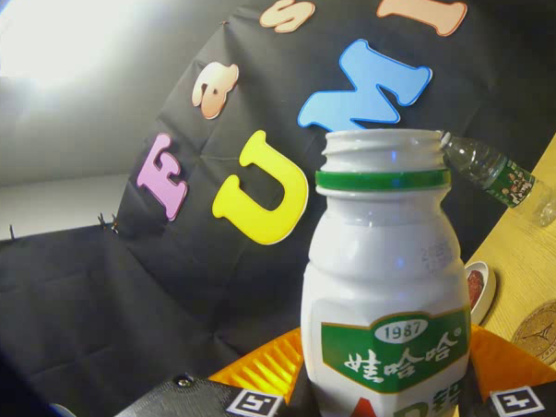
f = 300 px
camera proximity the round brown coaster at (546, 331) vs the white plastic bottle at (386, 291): the white plastic bottle
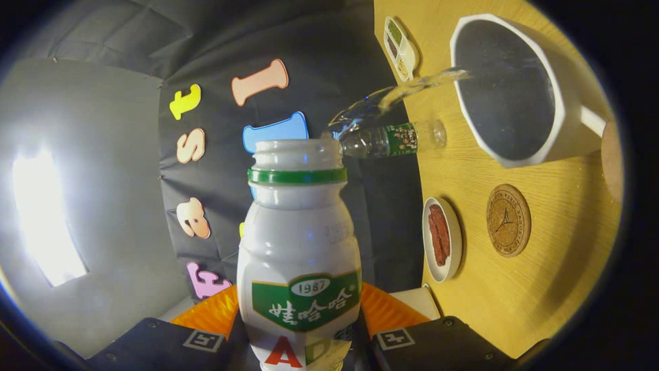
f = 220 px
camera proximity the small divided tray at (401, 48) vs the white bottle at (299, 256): the white bottle
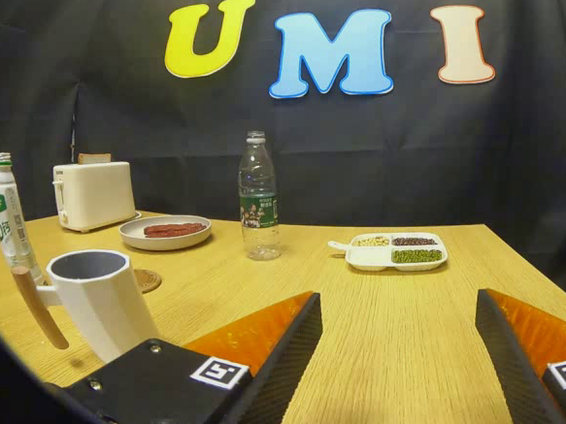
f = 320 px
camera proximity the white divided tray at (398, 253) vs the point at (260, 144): the white divided tray at (398, 253)
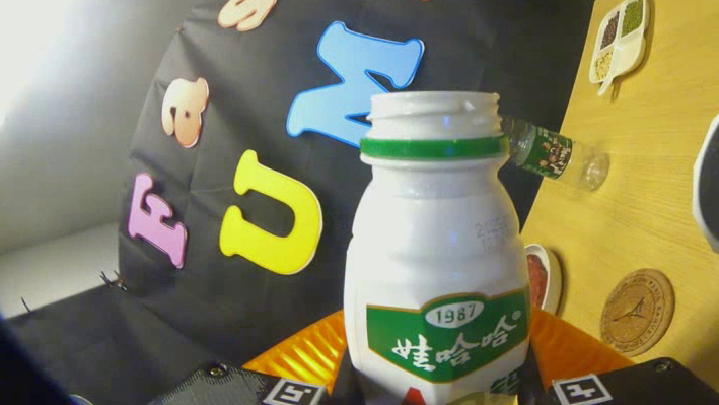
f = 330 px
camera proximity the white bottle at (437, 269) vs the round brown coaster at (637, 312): the white bottle
